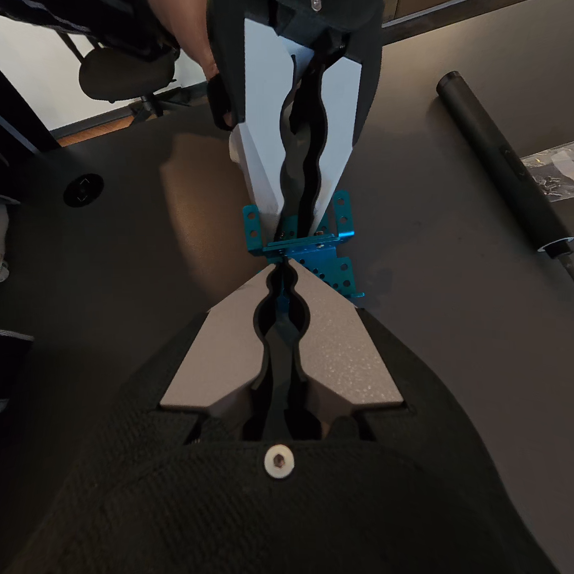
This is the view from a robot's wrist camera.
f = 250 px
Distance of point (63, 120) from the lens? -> 1.861 m.
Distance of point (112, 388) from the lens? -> 0.150 m.
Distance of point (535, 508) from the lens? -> 0.114 m.
